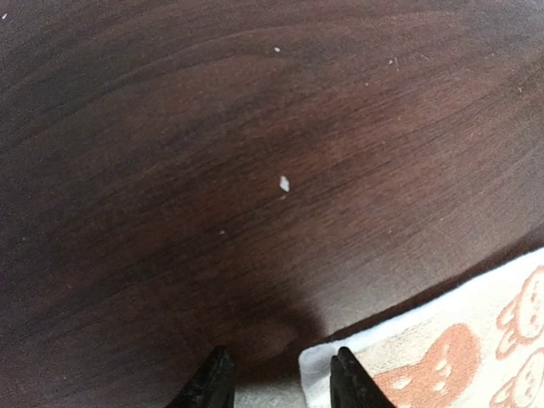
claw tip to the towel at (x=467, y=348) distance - 95 millimetres.
